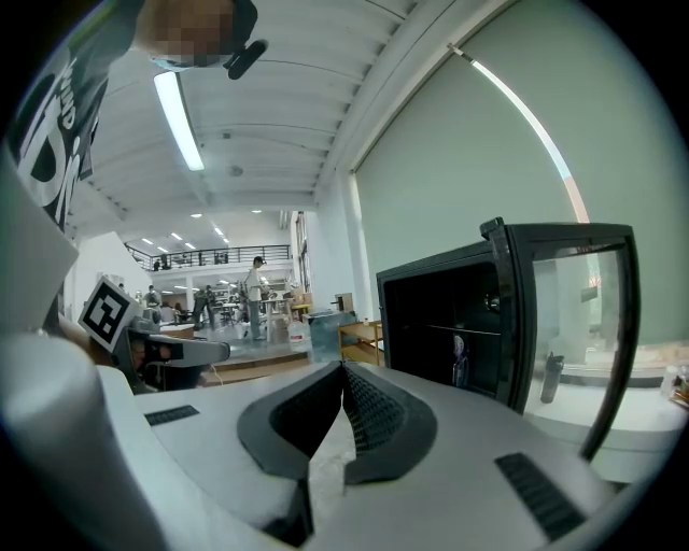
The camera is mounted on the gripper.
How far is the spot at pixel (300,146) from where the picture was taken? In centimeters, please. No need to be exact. 184
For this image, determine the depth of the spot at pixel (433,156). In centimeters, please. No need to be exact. 96
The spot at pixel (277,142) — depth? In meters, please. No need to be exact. 1.66
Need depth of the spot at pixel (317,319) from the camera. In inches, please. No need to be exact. 62
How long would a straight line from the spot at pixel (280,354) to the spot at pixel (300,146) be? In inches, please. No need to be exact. 119
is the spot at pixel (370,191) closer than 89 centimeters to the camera no
